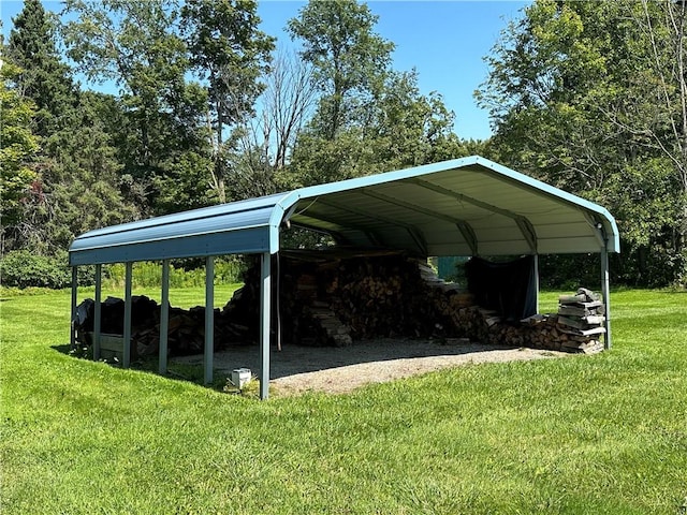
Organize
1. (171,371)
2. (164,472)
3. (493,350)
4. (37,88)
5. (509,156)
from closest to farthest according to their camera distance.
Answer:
(164,472) → (171,371) → (493,350) → (509,156) → (37,88)

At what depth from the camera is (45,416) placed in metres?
5.77

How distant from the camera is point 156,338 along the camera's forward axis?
385 inches

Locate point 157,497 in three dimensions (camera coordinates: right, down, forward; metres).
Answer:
(-1.05, 1.36, 3.66)

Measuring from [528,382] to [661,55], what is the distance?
18.6m

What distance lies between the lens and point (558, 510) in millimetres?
3459

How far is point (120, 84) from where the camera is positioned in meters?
33.5

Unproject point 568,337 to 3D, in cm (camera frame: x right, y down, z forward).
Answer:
(331, 118, 952)

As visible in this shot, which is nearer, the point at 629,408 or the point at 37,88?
the point at 629,408

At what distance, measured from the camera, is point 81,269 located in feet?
88.1

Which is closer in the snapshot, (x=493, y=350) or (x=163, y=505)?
(x=163, y=505)

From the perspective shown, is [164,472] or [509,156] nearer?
[164,472]

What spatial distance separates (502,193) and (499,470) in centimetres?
539

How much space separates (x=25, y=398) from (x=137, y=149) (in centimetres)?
2911

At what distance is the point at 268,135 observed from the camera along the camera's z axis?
31.0 m

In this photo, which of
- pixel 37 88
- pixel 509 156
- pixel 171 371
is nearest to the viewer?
pixel 171 371

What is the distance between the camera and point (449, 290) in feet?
38.3

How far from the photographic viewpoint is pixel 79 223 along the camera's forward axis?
101 feet

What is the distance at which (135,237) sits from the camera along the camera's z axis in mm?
8586

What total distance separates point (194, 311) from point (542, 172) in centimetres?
1826

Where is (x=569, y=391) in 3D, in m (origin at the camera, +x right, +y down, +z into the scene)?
(2.28, 1.35, 6.53)

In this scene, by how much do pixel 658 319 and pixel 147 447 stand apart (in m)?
11.3

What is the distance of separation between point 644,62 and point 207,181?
1925 cm
